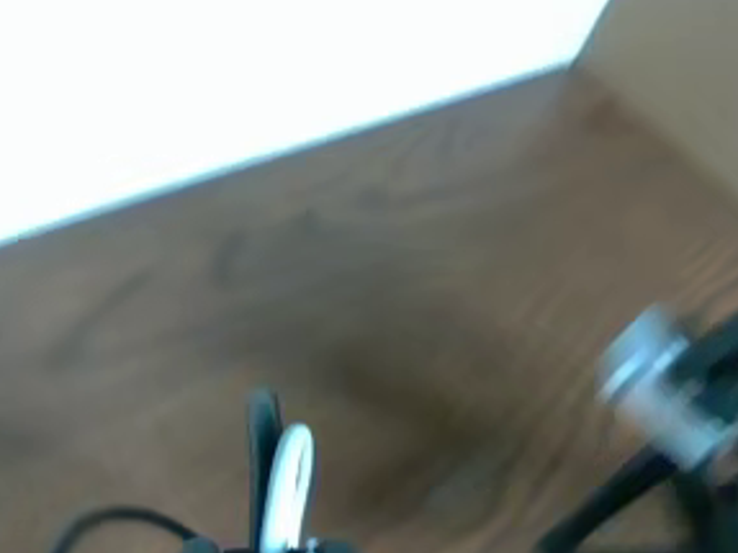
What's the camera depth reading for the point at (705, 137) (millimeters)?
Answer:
Roughly 910 mm
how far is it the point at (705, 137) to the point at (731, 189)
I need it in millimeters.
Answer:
Roughly 59 mm
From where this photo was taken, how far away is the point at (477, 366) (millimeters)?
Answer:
Roughly 624 mm
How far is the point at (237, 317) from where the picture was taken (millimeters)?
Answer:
Roughly 579 mm
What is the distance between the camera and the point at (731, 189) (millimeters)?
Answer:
Roughly 908 mm
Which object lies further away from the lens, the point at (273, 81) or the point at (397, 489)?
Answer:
The point at (273, 81)
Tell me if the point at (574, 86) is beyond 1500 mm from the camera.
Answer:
No
